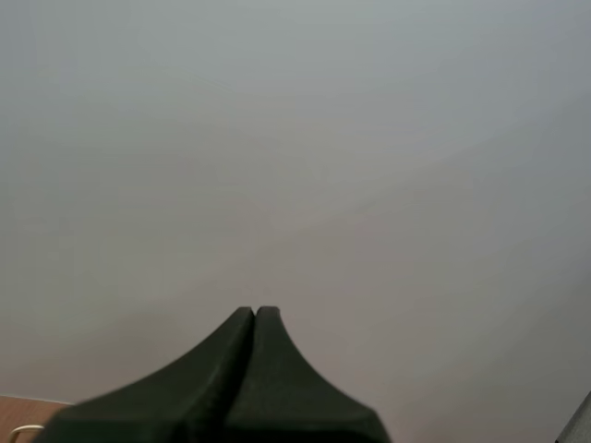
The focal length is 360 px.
the spot at (433,354) camera distance ... 17.4in
Euclidean distance the spot at (433,354) to the spot at (554,268) ... 6.7in
sensor-to-spot at (560,196) distance ... 13.6in
Distance (the spot at (560,196), the spot at (169,298)) ... 17.0in
the spot at (376,197) range from camera ... 14.0in
straight-line distance the spot at (241,233) to the spot at (174,112) ... 5.4in
